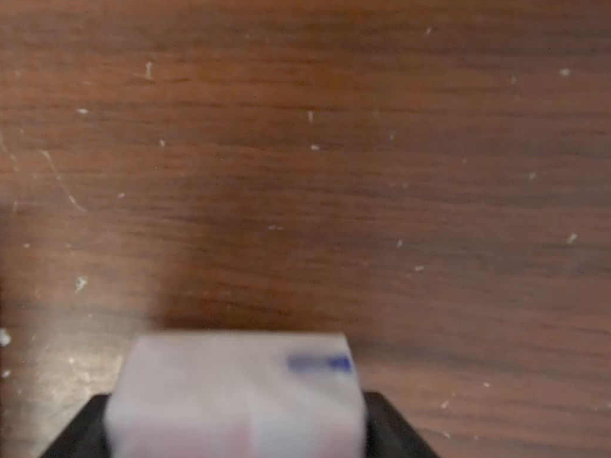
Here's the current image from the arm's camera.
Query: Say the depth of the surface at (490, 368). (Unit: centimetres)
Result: 12.2
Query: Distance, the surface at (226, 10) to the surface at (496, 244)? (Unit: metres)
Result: 0.086
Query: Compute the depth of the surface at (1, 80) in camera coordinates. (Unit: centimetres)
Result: 8.1
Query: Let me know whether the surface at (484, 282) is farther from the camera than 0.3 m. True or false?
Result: false
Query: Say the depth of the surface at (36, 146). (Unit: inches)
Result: 3.4
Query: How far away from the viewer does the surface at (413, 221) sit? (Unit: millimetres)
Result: 109
